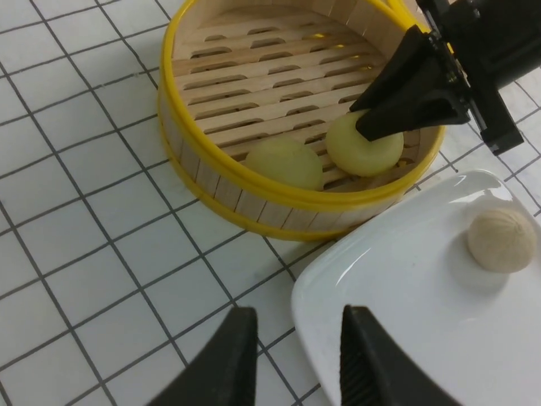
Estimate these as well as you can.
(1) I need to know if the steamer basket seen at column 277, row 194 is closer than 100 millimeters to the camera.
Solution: no
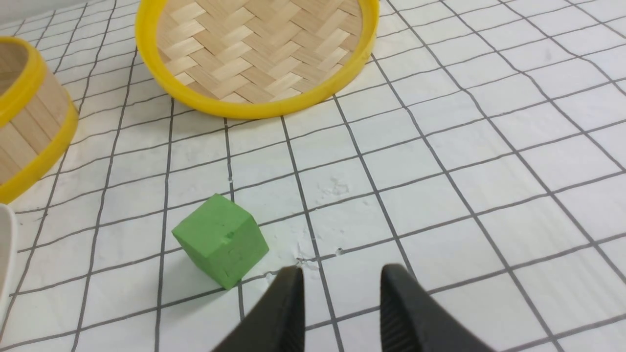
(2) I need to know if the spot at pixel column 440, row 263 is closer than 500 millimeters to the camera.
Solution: yes
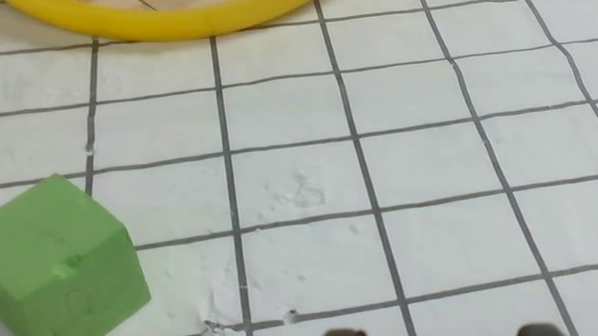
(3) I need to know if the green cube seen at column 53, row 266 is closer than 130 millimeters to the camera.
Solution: no
